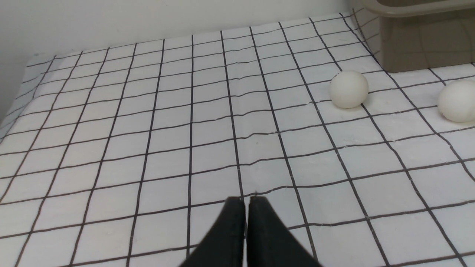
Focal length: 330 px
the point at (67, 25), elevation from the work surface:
44 mm
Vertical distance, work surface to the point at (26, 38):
34 mm
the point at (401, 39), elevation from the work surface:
50 mm
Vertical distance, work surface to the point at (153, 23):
26 mm
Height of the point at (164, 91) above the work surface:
0 mm
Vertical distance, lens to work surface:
236 mm
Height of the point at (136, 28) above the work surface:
21 mm
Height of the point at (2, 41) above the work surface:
35 mm
